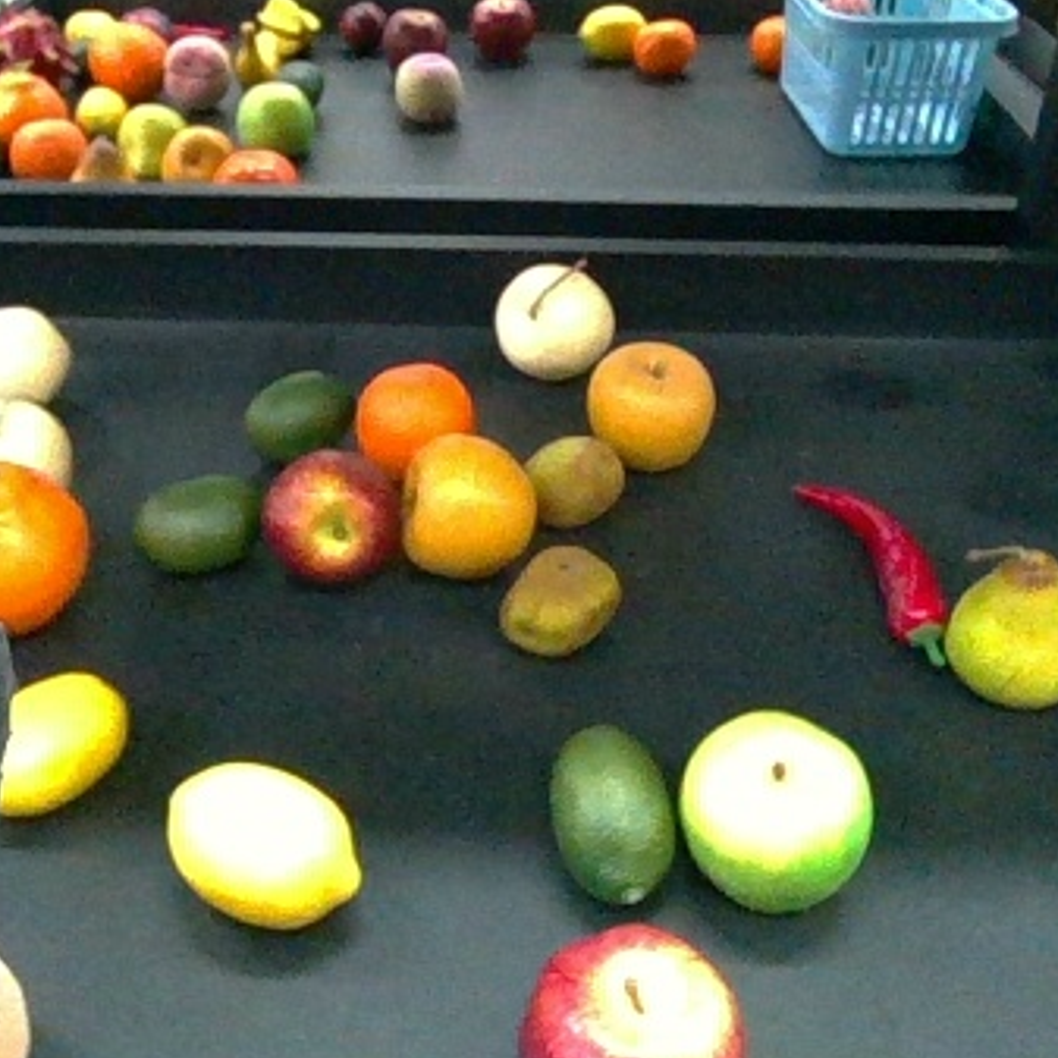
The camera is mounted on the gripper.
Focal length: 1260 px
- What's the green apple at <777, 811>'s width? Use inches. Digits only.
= 3.3
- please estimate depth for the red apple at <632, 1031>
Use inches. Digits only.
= 17.8
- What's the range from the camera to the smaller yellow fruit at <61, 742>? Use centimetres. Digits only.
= 60.1
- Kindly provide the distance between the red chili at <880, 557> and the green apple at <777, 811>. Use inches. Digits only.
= 10.1
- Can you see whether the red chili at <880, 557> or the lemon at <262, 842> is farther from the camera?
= red chili
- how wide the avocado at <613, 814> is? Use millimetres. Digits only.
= 55
